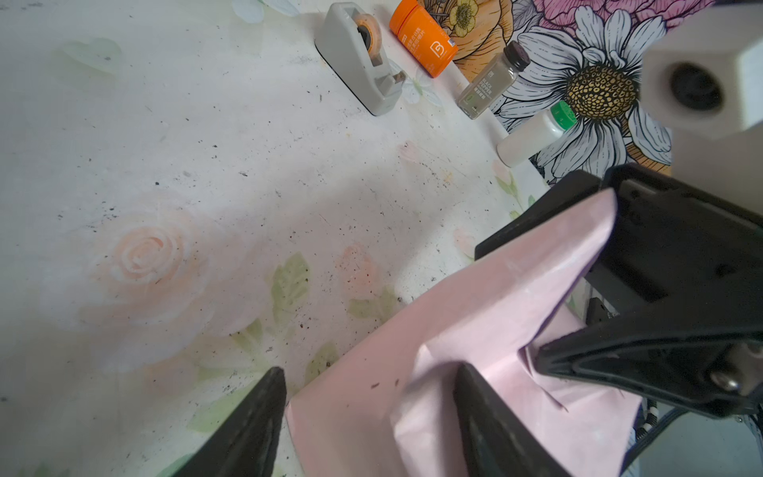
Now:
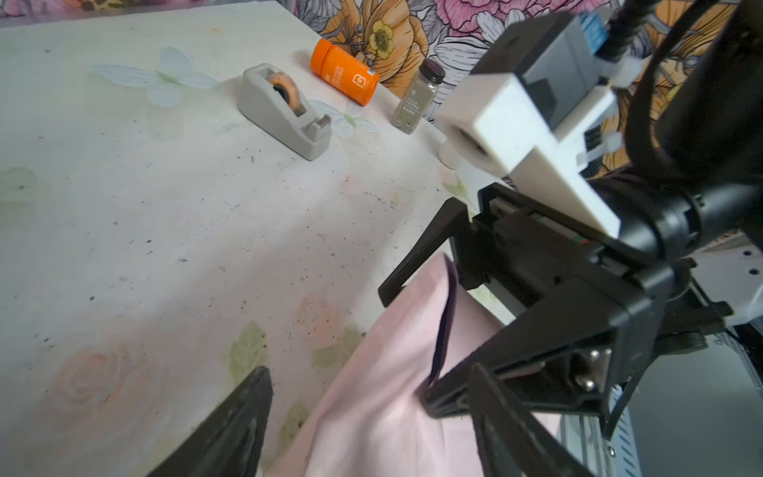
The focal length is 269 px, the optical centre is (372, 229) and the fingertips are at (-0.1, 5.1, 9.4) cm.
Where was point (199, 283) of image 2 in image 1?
[255, 201]
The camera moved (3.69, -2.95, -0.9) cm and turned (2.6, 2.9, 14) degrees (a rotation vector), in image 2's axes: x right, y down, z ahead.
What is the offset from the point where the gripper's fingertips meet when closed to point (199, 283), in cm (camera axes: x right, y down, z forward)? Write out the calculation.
Match in image 1: (255, 201)
Lens distortion: small, but non-square pixels can throw off triangulation
Depth by eye ≈ 22.7 cm
Right of the camera ≈ -14.6 cm
Down from the camera ≈ 4.3 cm
Offset = (right, down, depth) − fingertips = (-14.6, 4.3, 22.7) − (-0.1, 5.1, 9.4) = (-14.5, -0.8, 13.3) cm
Between the fingers? no
